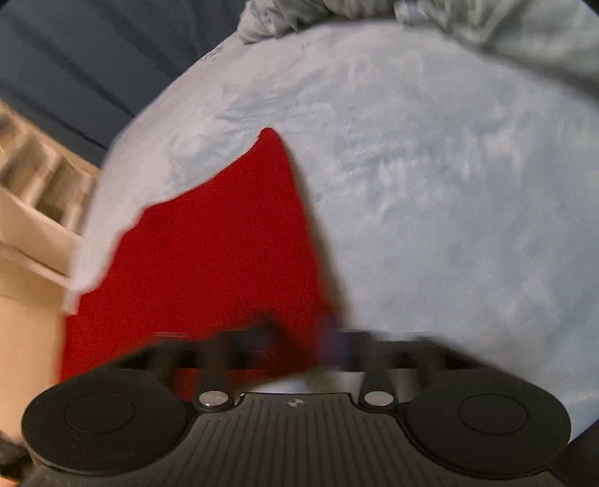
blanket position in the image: [449, 187]
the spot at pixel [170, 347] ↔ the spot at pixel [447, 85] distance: 33.6 centimetres
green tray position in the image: no green tray in this image
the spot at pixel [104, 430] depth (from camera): 3.8 centimetres
